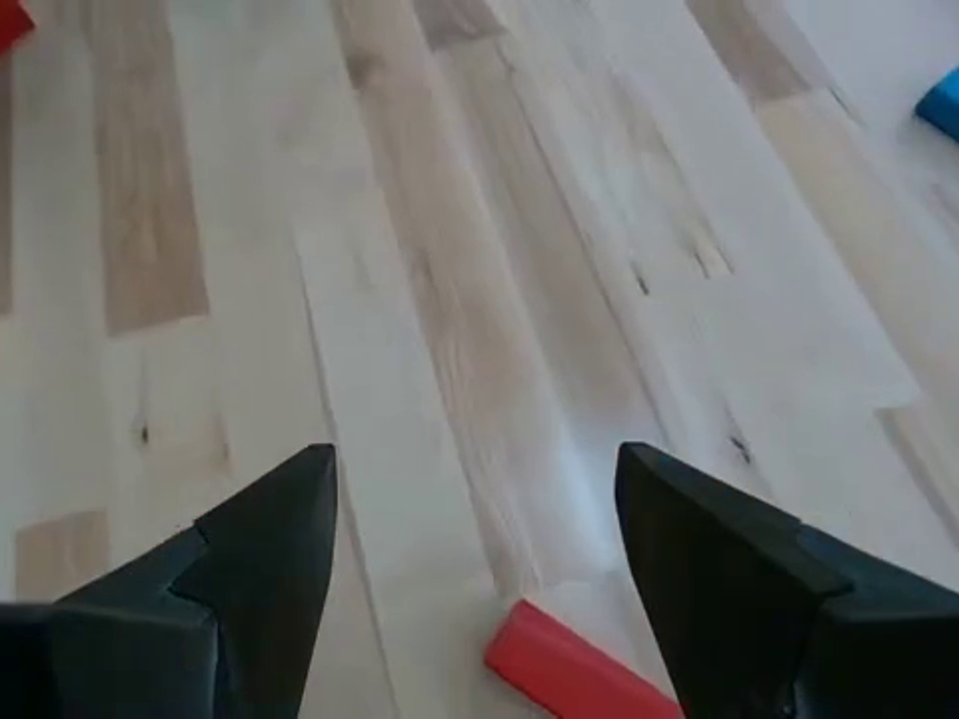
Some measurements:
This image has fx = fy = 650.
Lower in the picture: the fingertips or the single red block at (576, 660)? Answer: The single red block at (576, 660)
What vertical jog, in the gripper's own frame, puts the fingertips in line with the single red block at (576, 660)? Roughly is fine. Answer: Down 11 centimetres
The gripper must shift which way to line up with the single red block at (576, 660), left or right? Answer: Right
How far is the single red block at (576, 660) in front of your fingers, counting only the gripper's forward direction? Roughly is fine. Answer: 6 centimetres
